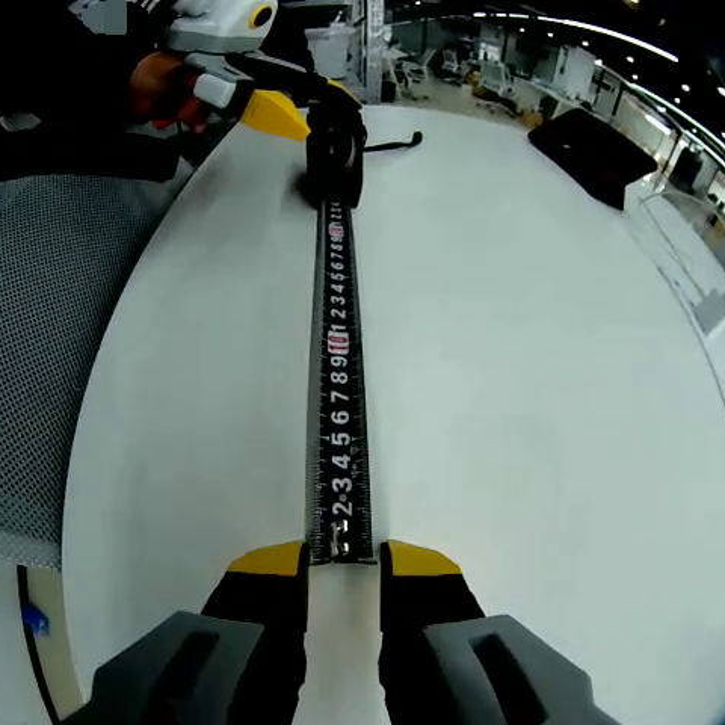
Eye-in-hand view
**Tell me how wide the tape measure is. Answer in millimeters.**
25

**i need the depth for the tape measure
Answer in millimeters.**
128

